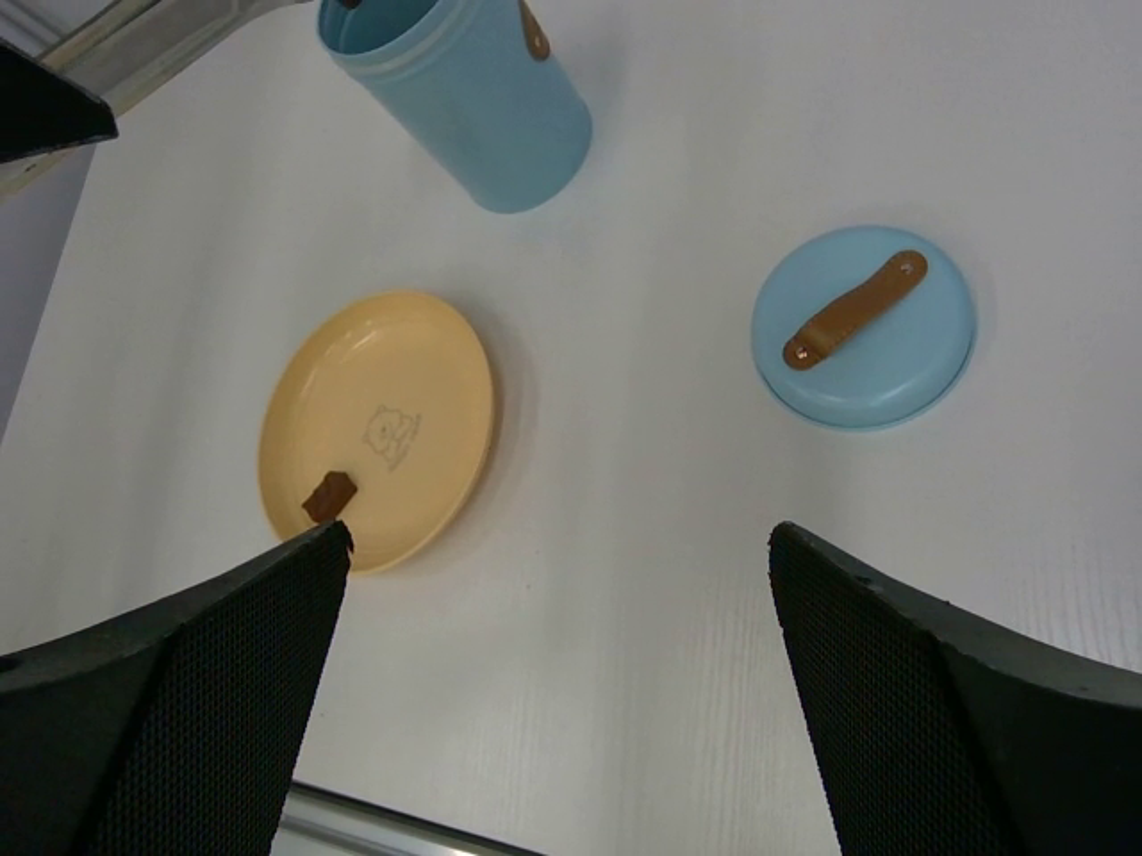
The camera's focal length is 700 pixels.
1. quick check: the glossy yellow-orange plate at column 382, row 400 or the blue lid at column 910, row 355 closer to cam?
The blue lid.
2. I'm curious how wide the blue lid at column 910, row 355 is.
0.11 m.
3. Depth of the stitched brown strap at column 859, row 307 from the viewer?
0.34 m.
